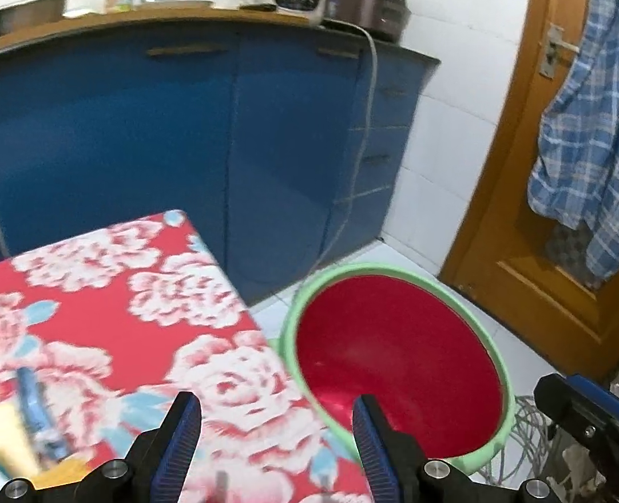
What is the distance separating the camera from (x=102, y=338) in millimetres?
249

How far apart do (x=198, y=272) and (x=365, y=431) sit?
27.2 cm

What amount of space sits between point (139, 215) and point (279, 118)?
362 mm

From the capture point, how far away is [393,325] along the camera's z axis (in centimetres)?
43.2

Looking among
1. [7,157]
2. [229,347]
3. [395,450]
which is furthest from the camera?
[7,157]

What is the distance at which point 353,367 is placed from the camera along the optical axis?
47.0 centimetres

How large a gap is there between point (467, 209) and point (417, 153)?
268mm

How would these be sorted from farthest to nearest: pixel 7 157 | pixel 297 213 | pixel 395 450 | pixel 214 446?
pixel 297 213
pixel 7 157
pixel 214 446
pixel 395 450

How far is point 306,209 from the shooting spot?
994 millimetres

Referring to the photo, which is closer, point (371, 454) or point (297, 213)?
point (371, 454)

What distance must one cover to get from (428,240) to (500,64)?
2.382 feet

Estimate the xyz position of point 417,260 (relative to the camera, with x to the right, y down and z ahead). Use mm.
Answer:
(438, 28, 1387)

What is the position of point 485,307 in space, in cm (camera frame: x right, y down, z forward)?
(66.5, 18.7, 120.2)

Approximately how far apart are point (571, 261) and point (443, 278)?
51.7 cm

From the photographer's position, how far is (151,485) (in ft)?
0.204

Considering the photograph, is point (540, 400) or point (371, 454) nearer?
point (371, 454)

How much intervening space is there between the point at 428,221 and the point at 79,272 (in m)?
1.217

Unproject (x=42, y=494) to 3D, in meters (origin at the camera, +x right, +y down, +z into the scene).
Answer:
(-0.066, 0.057, 0.052)

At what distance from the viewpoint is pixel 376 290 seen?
40.9cm

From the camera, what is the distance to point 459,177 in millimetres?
1157

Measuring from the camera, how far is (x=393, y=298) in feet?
1.366

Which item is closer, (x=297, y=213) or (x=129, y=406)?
(x=129, y=406)

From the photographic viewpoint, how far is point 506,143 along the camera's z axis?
3.175ft
